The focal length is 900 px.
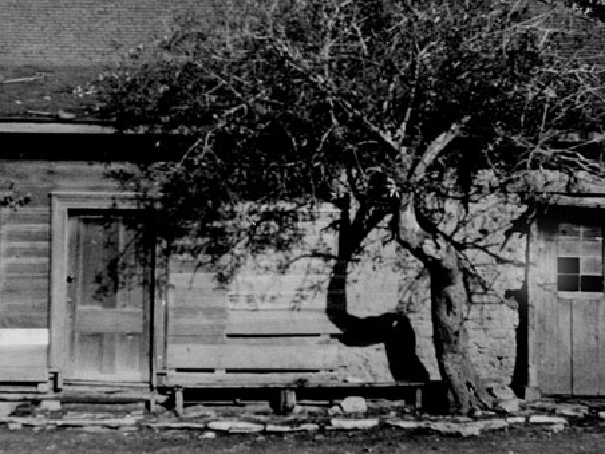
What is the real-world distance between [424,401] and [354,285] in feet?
4.32

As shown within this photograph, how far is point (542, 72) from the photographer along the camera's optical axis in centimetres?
857

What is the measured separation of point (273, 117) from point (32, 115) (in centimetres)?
237

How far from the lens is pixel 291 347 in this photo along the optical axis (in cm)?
932

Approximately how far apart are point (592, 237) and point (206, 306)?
13.6ft

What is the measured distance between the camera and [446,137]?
27.6ft

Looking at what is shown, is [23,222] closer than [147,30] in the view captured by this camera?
Yes

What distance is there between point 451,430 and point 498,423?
1.60 feet

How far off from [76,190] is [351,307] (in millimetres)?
3066

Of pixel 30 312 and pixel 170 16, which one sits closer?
pixel 30 312

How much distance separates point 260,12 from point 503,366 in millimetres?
4440

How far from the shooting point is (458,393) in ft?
29.5

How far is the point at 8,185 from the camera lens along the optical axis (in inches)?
349

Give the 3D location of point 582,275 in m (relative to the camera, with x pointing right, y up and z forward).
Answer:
(2.92, -0.49, 9.98)

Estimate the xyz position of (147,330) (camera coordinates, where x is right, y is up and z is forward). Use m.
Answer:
(-1.60, -1.06, 9.22)

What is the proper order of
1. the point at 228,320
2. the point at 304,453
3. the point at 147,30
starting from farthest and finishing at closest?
1. the point at 147,30
2. the point at 228,320
3. the point at 304,453

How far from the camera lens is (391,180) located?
8.38 m

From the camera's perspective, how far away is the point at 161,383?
29.9ft

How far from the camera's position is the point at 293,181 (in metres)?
9.03

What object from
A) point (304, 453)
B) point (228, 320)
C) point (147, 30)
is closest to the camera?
point (304, 453)

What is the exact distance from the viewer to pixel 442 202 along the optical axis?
9293 mm

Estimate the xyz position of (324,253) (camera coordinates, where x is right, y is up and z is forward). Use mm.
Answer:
(209, -266, 9363)
